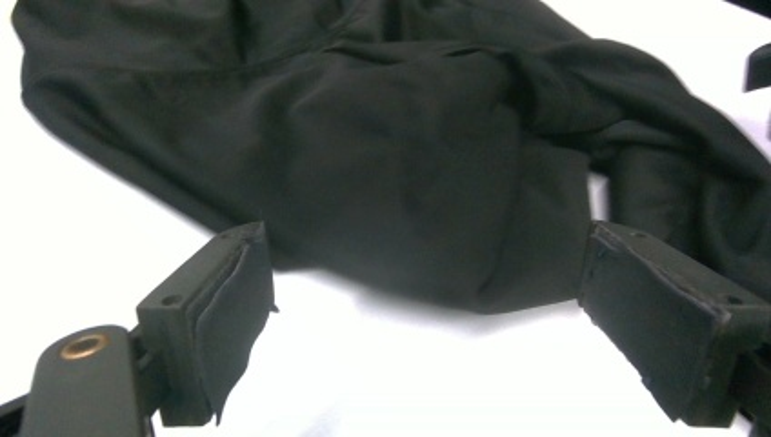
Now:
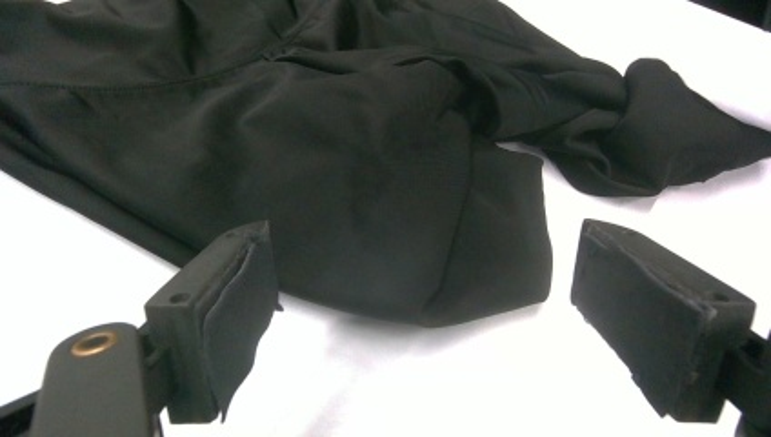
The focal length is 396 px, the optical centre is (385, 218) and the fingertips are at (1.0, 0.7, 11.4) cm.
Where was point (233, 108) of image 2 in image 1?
[285, 96]
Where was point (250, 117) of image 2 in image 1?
[301, 105]
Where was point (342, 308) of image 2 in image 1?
[391, 291]
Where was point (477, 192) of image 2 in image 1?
[528, 184]
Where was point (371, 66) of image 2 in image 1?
[421, 57]
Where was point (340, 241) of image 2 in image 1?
[393, 225]
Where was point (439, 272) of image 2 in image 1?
[491, 259]
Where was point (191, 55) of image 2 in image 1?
[243, 45]
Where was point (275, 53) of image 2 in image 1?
[322, 45]
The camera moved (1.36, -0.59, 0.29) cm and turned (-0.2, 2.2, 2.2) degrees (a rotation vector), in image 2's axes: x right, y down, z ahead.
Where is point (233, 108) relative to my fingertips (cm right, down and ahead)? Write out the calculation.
In image 1: (285, 96)
Lens distortion: small
With the camera's turn undone = (285, 96) rotated by (0.2, -2.2, -2.2) degrees = (264, 97)
Parallax in x = 264 - 233 = 31 px
Pixels from centre = 264 - 385 = -121 px
Depth = (focal length * move right - pixels from centre * move ahead) / parallax = (396 * 1.36 - (-121) * 0.29) / 31 = (538.56 - (-35.09)) / 31 = 573.65 / 31 = 18.5 cm
Right of the camera = (x - centre x) * depth / focal length = (233 - 385) * 18.5 / 396 = -7.1 cm
Down from the camera = (y - centre y) * depth / focal length = (108 - 218) * 18.5 / 396 = -5.1 cm
From the fingertips = (right, down, depth) - fingertips = (-7.1, -5.1, 18.5) - (1.0, 0.7, 11.4) = (-8.1, -5.8, 7.1) cm
Between the fingers? no
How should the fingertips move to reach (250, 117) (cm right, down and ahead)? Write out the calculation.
In image 1: (301, 105)
Lens distortion: small
With the camera's turn undone = (301, 105) rotated by (0.2, -2.2, -2.2) degrees = (281, 106)
Parallax in x = 281 - 250 = 31 px
Pixels from centre = 281 - 385 = -104 px
Depth = (focal length * move right - pixels from centre * move ahead) / parallax = (396 * 1.36 - (-104) * 0.29) / 31 = (538.56 - (-30.16)) / 31 = 568.72 / 31 = 18.3 cm
Right of the camera = (x - centre x) * depth / focal length = (250 - 385) * 18.3 / 396 = -6.2 cm
Down from the camera = (y - centre y) * depth / focal length = (117 - 218) * 18.3 / 396 = -4.7 cm
From the fingertips = (right, down, depth) - fingertips = (-6.2, -4.7, 18.3) - (1.0, 0.7, 11.4) = (-7.2, -5.4, 6.9) cm
Between the fingers? no
